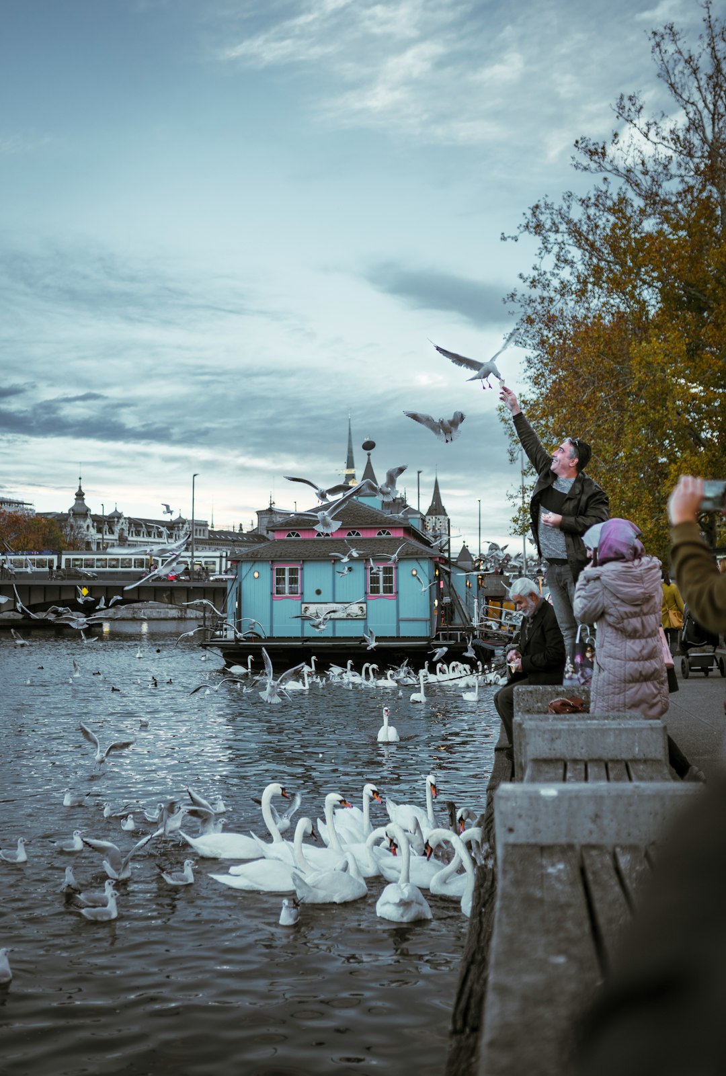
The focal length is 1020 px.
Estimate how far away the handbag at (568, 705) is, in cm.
675.0
